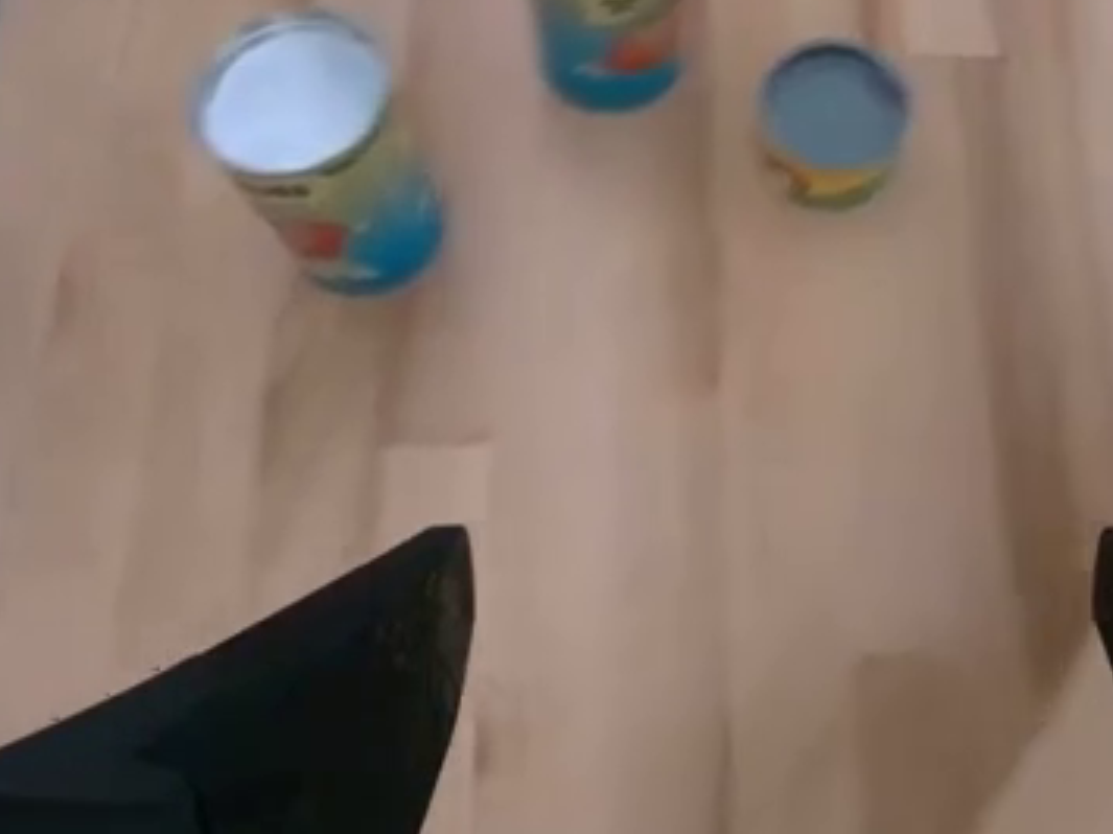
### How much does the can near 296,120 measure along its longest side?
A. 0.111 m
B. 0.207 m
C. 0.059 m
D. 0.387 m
A.

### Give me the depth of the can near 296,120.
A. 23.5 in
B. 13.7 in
B.

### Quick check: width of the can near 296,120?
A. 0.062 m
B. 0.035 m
A.

